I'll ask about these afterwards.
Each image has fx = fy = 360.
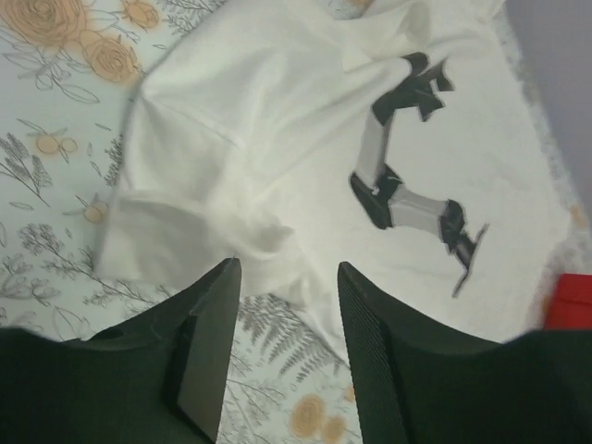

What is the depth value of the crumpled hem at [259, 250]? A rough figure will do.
roughly 29 cm
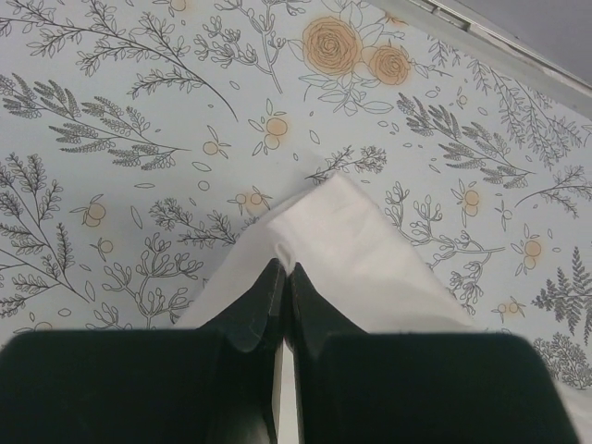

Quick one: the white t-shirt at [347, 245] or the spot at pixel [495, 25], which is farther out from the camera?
the spot at pixel [495, 25]
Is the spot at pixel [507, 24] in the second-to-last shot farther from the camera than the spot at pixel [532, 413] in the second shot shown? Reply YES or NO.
YES
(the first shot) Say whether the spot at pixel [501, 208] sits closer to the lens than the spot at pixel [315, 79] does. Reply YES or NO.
NO
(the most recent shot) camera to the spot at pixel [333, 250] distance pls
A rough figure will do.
roughly 23 cm
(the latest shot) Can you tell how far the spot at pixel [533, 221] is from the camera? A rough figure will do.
roughly 25 cm
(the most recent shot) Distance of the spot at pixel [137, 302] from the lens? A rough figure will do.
roughly 20 cm
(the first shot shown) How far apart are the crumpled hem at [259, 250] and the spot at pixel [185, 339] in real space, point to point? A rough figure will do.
roughly 21 cm
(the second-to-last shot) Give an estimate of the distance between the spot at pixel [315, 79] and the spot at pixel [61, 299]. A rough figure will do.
roughly 26 cm
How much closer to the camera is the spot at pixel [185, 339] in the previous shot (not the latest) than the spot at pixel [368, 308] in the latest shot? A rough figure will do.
15 cm
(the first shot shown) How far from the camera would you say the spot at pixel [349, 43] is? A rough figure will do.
roughly 34 cm
